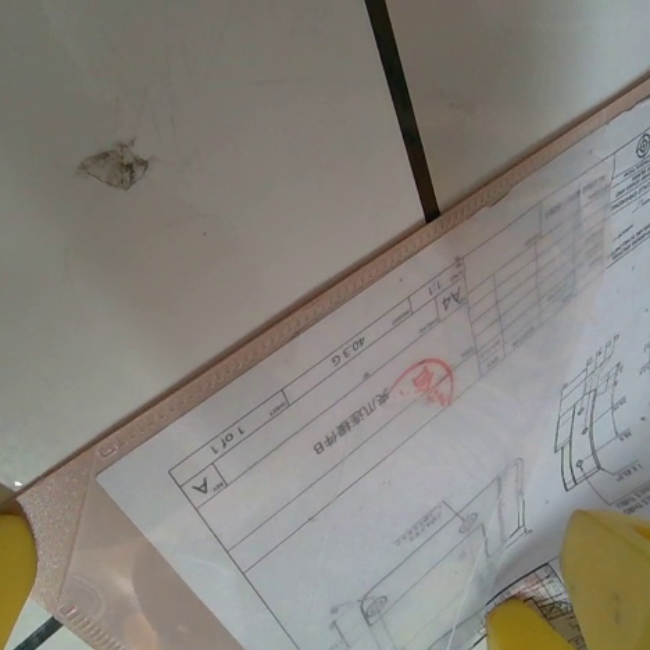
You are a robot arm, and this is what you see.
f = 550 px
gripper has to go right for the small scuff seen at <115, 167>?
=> No
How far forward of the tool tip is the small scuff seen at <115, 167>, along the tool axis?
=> 1.1 cm
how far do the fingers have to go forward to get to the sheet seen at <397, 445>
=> 4.6 cm
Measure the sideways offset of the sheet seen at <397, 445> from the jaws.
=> Right 2.8 cm
